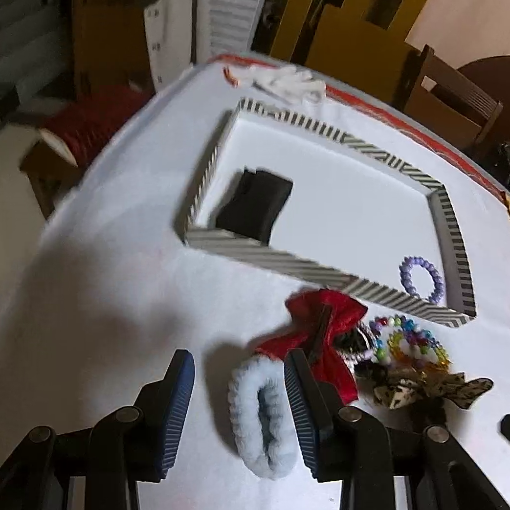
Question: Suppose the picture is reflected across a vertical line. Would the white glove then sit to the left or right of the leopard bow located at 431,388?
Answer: right

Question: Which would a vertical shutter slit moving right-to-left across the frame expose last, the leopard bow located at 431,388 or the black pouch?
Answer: the black pouch

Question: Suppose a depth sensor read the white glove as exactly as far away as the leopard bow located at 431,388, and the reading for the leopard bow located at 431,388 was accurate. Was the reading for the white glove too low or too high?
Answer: too low

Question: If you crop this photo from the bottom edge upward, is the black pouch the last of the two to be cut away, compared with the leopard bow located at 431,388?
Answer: yes

